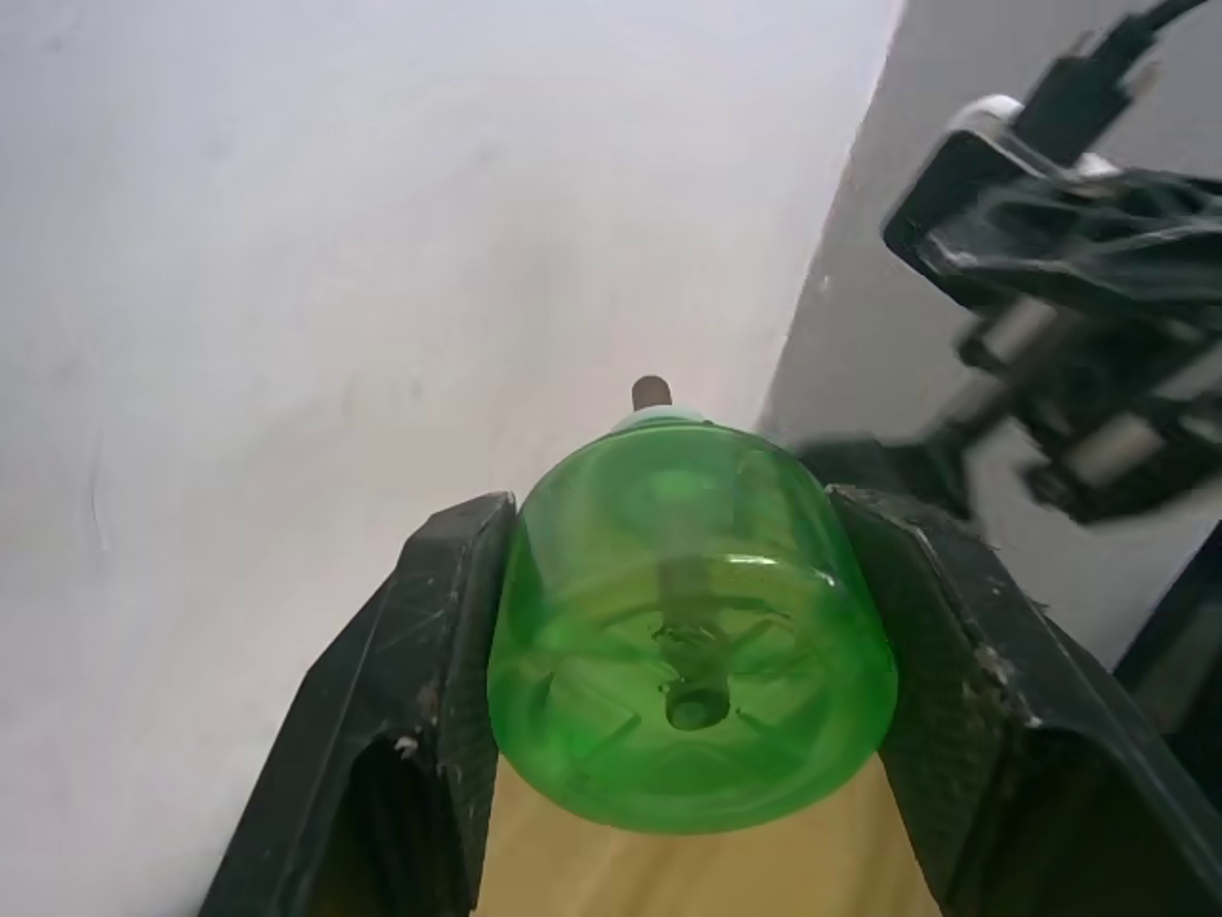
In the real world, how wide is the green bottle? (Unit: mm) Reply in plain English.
I'd estimate 42 mm.
